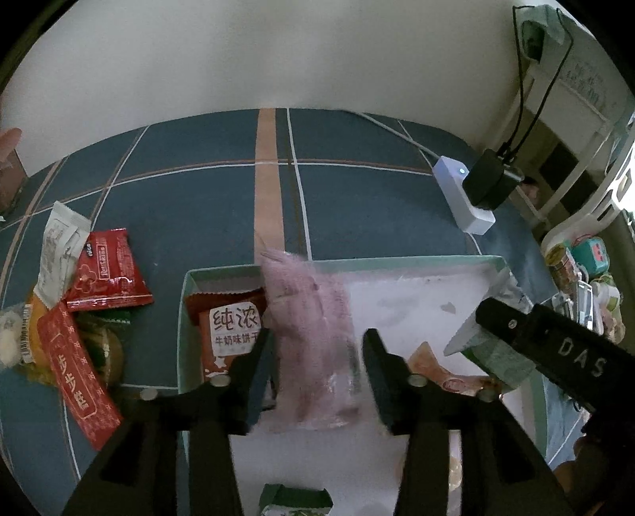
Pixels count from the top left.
Of point (210, 283) and point (301, 67), the more remote from the camera is point (301, 67).
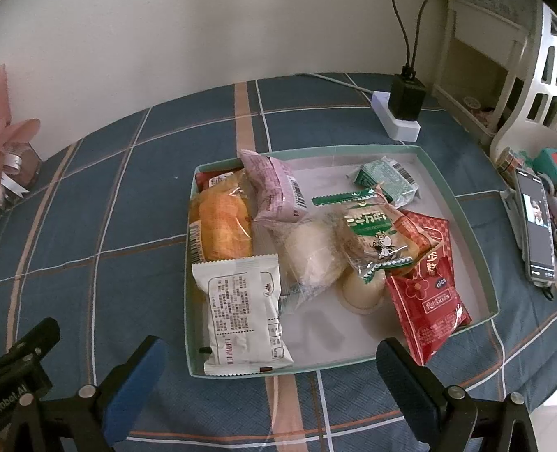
Of point (172, 398) and point (119, 287), the more remote from the camera is point (119, 287).
